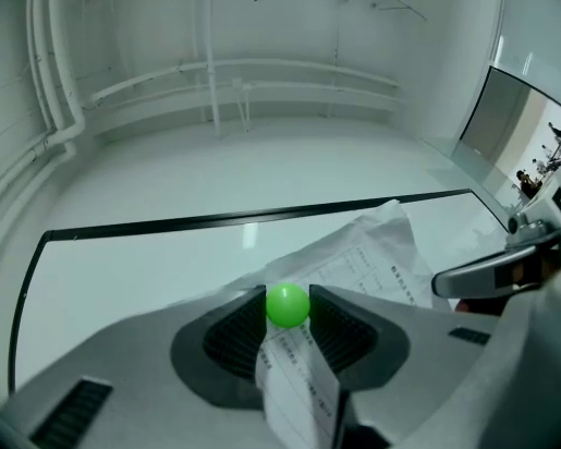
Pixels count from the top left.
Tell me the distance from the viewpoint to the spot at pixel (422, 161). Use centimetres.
Estimated at 115.2 centimetres.

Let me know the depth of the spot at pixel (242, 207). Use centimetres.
Approximately 72.1 centimetres.

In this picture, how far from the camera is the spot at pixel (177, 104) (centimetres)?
The spot at pixel (177, 104) sits about 109.5 centimetres away.

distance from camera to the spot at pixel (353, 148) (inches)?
Somewhere near 46.0 inches.

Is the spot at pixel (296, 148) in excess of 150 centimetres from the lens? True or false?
false

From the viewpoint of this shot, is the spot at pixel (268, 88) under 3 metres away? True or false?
true

